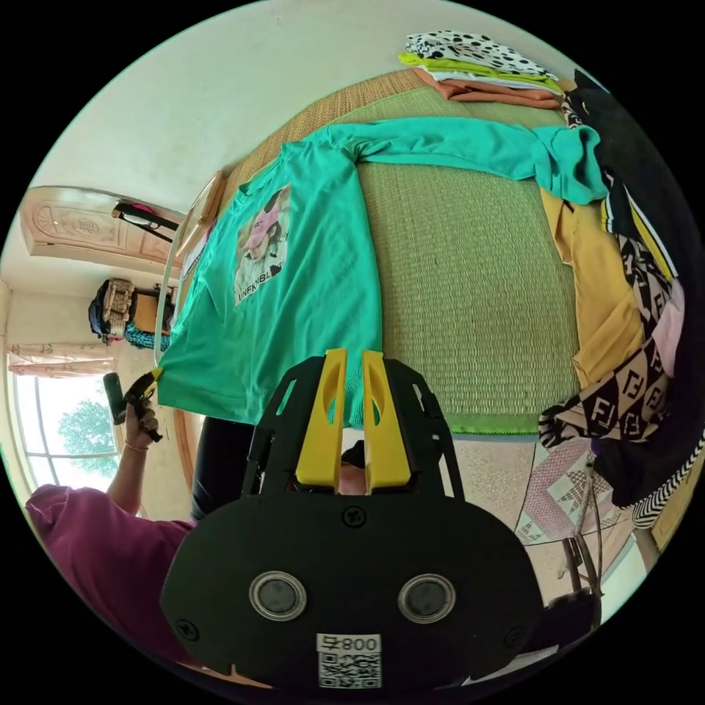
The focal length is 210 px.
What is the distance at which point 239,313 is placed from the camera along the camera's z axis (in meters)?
0.42

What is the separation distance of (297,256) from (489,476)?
90.7 centimetres

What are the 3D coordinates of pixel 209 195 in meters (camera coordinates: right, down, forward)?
(-0.585, -0.663, 0.563)

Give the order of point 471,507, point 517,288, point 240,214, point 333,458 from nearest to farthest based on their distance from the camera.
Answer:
1. point 471,507
2. point 333,458
3. point 517,288
4. point 240,214

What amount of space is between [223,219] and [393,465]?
0.85 meters

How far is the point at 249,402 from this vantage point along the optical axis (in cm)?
37.2

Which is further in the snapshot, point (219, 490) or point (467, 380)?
point (219, 490)

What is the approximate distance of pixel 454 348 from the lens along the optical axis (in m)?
0.20

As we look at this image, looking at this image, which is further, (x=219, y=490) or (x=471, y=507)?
(x=219, y=490)

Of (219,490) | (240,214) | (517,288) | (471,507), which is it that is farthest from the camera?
(240,214)

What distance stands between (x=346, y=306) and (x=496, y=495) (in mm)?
863

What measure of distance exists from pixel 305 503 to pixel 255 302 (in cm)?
42.9

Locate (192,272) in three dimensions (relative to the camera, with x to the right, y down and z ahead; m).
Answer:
(-0.696, -0.369, 0.695)

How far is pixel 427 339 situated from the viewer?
22.0cm

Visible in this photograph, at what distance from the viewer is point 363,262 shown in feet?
0.85

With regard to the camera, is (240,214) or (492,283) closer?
(492,283)

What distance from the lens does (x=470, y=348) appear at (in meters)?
0.20

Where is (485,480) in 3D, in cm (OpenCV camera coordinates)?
(49.9, 46.2, 59.7)

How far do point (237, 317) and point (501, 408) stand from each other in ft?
1.66

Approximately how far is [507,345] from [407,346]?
0.11 meters

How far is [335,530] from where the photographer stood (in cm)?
4.1

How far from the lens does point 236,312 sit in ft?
1.42

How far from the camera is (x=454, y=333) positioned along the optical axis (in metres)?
0.20
